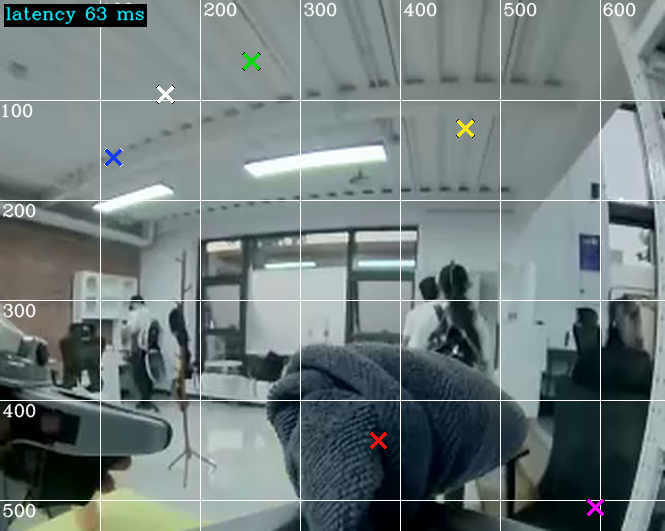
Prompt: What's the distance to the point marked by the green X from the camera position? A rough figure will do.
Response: 2.0 meters.

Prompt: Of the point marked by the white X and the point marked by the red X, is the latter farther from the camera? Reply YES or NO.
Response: NO.

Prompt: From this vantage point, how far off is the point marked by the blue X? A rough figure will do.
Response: 3.1 meters.

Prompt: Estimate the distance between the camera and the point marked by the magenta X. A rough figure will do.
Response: 0.7 meters.

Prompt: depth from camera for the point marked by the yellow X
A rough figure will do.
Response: 2.6 meters.

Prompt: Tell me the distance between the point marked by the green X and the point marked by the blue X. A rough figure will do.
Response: 2.0 meters.

